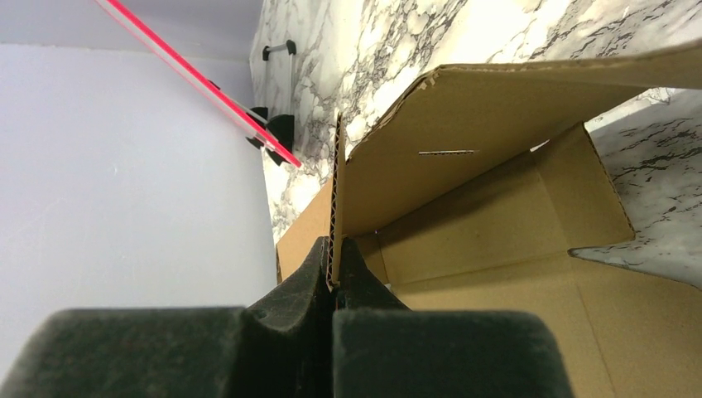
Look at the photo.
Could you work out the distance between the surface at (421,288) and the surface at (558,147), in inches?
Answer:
5.6 in.
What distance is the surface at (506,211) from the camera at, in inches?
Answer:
7.3 in.
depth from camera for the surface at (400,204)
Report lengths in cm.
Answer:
22.9 cm.
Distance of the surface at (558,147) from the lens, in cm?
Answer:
15.6 cm.
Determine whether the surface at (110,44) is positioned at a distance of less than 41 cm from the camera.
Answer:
No.
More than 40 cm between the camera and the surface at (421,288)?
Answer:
No.
